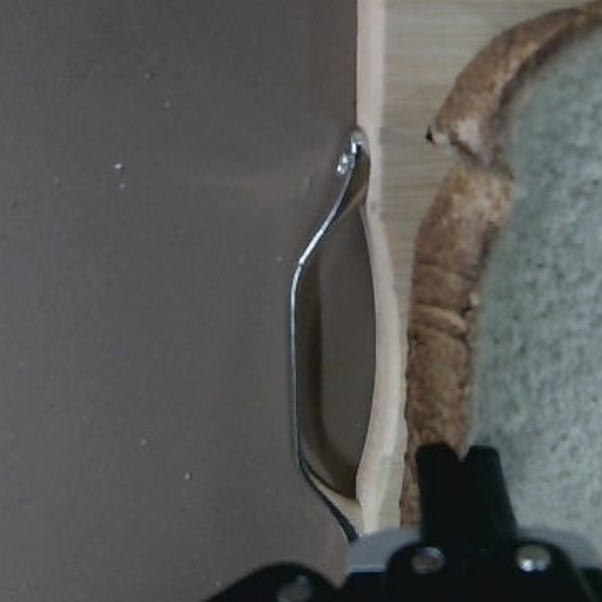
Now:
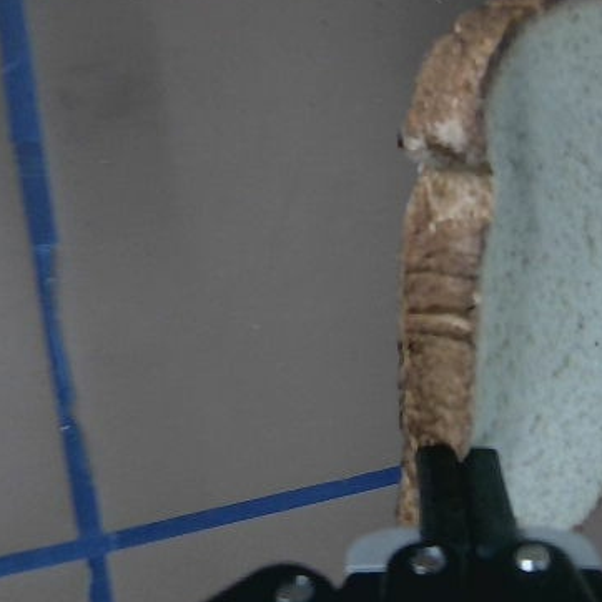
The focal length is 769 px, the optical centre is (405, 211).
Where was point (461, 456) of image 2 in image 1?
on the gripper
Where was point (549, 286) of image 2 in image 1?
moved
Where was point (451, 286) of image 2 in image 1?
moved
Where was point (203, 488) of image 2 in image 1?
out of view
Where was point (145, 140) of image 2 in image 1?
out of view
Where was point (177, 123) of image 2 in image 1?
out of view
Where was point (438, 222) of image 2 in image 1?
moved
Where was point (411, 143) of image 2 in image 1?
moved
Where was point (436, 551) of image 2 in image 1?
on the gripper
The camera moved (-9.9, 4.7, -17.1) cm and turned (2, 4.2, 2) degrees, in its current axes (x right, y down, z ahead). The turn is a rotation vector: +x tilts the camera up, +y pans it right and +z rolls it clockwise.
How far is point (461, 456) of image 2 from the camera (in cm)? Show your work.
Same point in image 1: it moves with the camera, so can't triangulate
Depth: about 15.3 cm
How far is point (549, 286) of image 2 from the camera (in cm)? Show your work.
Same point in image 1: it moved, so can't triangulate
Depth: about 23.2 cm
